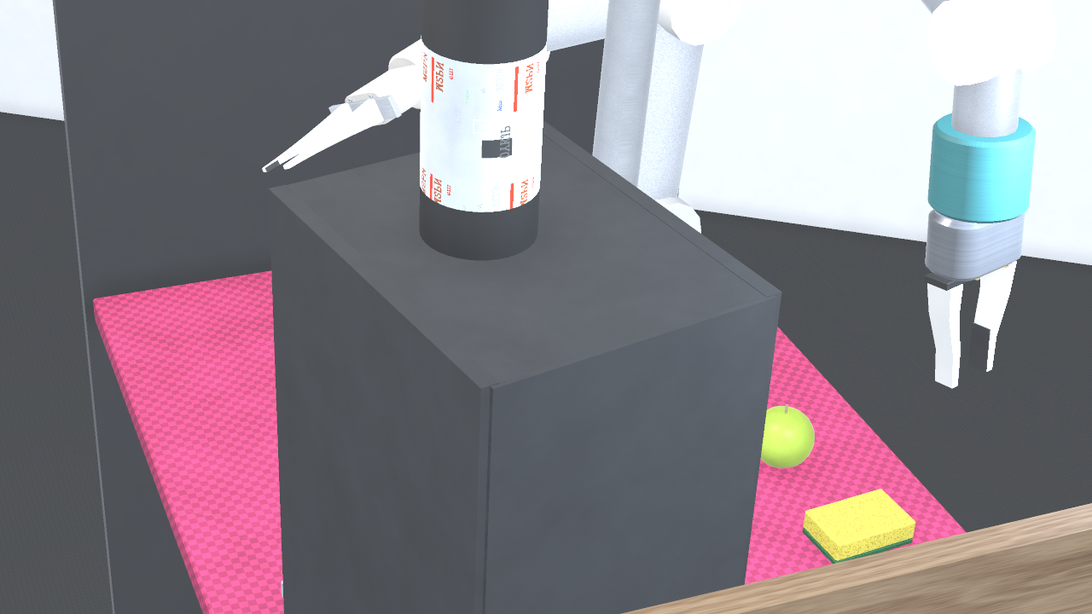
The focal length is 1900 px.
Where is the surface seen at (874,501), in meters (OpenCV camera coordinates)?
(0.332, 0.197, 1.920)

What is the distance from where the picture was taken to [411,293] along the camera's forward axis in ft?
4.378

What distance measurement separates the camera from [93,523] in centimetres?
337.5

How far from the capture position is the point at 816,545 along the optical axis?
189.6cm

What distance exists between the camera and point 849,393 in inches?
150.94

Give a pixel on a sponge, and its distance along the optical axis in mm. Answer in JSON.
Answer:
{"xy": [858, 526], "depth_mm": 1884}

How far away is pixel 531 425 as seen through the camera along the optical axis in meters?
1.274

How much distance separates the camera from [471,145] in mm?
1329

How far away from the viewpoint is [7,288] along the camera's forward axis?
4.033 metres

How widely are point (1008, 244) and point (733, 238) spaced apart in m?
2.919

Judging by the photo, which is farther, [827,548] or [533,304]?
[827,548]

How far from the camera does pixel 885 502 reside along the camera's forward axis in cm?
191.9

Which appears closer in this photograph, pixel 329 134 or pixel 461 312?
pixel 461 312

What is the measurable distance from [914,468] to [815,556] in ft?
5.887

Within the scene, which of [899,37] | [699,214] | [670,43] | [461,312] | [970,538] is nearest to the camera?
[970,538]

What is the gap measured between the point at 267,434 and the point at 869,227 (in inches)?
102.87

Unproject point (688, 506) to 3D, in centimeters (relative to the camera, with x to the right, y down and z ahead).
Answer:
(10.6, 14.7, 140.8)

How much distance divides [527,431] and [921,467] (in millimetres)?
2474
